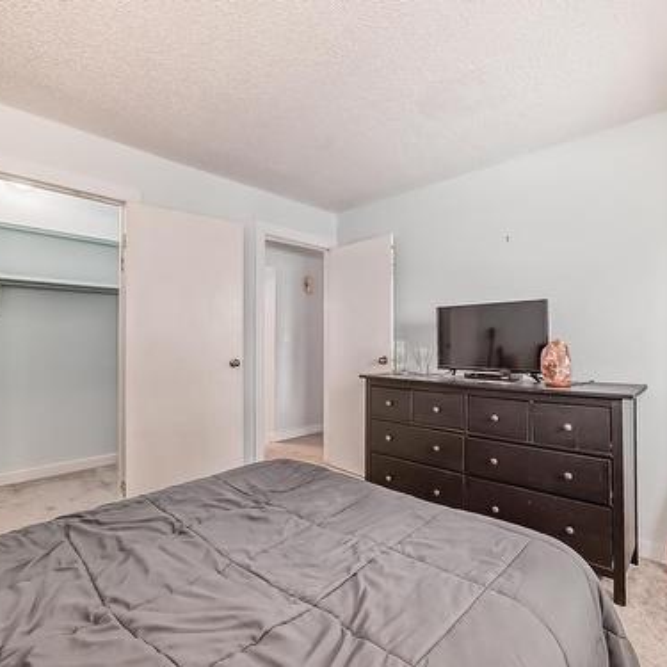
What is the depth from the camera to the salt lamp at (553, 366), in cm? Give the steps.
Edges: (555, 339), (555, 387)
Real span across the line of sight ≈ 26.0 cm
Apparent span = 387 − 339 = 48 px
Focal length ≈ 410 px
Depth = focal length × real span ÷ apparent span = 410 × 26.0 ÷ 48 = 222.1 cm
